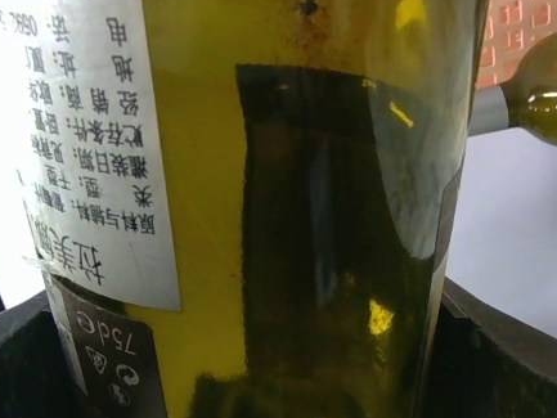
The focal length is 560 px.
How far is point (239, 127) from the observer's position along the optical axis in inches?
2.53

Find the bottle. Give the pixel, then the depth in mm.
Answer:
(301, 205), 69 mm

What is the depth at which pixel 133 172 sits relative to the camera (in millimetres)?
68

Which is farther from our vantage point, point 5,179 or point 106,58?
point 5,179

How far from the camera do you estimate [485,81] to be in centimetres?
39.4

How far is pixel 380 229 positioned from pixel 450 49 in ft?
0.082

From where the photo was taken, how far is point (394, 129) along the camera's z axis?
6.9 centimetres

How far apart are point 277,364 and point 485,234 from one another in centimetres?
82.3

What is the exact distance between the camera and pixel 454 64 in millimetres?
73

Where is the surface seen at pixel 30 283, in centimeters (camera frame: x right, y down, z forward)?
(-40.9, 12.2, 92.1)

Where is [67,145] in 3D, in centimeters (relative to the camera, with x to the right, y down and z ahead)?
(-2.6, -0.8, 6.9)

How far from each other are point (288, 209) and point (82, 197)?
0.026 m

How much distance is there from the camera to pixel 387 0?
62mm

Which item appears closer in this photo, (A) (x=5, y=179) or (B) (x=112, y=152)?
(B) (x=112, y=152)

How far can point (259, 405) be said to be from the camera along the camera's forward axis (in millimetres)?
82

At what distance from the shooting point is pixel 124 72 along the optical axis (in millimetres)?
62

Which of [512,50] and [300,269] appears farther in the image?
[512,50]
